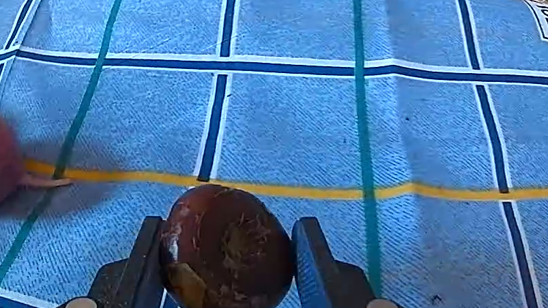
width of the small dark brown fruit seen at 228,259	3.9 centimetres.
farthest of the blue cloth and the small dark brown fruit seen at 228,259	The blue cloth.
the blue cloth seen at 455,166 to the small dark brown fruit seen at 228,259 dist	14.5 centimetres.
